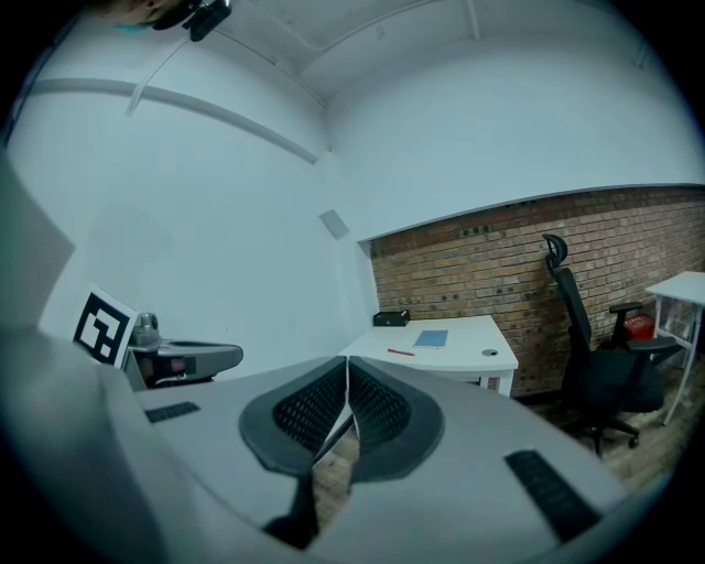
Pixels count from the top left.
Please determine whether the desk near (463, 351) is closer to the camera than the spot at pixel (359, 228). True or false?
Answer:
true
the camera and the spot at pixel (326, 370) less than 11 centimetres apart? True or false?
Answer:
true
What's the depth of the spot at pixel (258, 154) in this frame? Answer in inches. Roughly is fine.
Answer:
31 inches.
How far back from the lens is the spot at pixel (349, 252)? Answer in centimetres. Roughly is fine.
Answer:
Roughly 121 centimetres.
